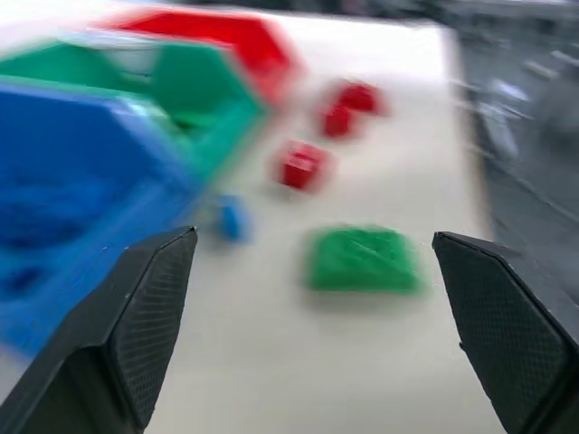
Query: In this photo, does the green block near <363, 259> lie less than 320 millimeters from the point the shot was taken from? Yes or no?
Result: yes
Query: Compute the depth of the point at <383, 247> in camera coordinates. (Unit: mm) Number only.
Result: 195
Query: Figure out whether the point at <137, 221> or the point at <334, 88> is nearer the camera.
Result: point at <137, 221>
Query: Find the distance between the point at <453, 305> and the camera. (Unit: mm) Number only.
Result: 91
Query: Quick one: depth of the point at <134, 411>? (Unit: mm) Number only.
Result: 63
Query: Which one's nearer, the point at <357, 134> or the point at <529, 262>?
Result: point at <529, 262>
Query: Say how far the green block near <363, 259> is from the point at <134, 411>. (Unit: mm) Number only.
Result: 145
